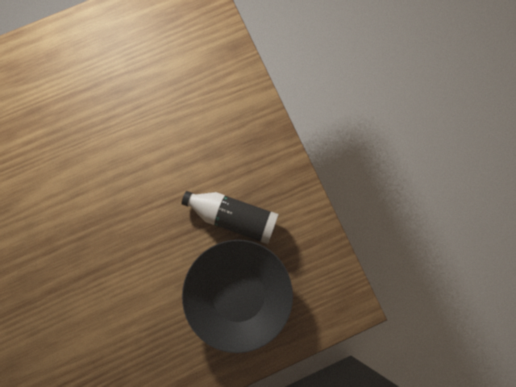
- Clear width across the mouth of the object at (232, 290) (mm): 205
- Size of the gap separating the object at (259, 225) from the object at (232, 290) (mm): 17
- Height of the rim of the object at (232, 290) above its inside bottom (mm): 55
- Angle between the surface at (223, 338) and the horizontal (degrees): 47
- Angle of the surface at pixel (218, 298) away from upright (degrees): 90
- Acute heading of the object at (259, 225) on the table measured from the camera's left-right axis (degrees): 20
